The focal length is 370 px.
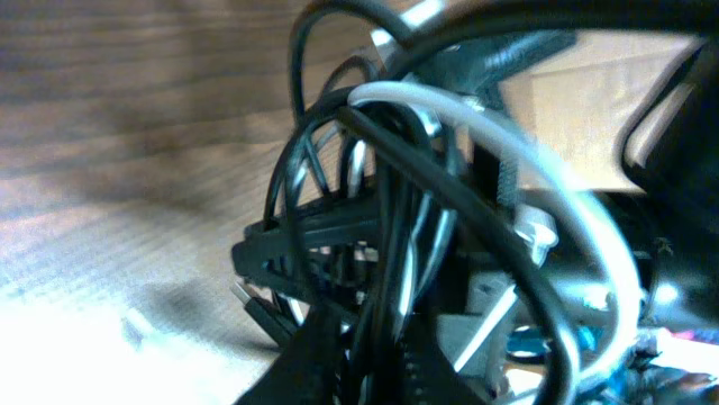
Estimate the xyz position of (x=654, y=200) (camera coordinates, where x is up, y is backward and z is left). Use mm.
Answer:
(1, -129, -105)

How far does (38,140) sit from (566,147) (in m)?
0.798

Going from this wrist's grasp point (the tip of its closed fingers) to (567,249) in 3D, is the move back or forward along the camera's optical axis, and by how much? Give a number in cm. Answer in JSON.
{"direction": "forward", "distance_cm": 3.2}

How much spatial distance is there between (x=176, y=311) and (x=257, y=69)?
160mm

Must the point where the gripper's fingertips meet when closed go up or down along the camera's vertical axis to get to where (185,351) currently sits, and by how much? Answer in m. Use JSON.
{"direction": "down", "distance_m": 0.053}

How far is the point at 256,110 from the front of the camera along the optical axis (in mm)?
245

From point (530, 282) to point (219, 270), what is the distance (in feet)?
0.654

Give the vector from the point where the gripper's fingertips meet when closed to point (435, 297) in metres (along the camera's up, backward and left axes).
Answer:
(0.005, -0.016, -0.023)

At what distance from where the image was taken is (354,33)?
31.9 cm

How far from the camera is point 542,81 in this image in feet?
2.406

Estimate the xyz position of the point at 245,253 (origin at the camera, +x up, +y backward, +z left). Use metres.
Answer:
(-0.022, -0.157, 0.050)

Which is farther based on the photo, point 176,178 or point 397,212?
point 176,178

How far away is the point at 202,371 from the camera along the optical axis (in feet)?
0.725

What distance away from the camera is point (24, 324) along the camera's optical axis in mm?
158

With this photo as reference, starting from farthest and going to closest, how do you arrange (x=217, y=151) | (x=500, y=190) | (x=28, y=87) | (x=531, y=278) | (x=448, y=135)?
(x=217, y=151)
(x=28, y=87)
(x=500, y=190)
(x=448, y=135)
(x=531, y=278)

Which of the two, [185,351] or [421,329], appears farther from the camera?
[185,351]

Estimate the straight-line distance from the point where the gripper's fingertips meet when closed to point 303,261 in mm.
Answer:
52

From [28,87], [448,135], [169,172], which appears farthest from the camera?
[169,172]

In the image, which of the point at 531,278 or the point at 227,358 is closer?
the point at 531,278

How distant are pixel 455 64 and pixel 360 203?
59mm

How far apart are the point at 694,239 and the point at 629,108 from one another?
2.227ft

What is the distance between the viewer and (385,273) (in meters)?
0.085

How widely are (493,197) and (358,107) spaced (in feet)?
0.186

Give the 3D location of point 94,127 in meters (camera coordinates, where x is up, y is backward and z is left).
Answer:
(0.036, -0.174, 0.129)

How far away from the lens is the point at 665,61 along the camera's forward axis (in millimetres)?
613

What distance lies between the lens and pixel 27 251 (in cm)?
15.7

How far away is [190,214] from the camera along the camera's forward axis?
21.2 centimetres
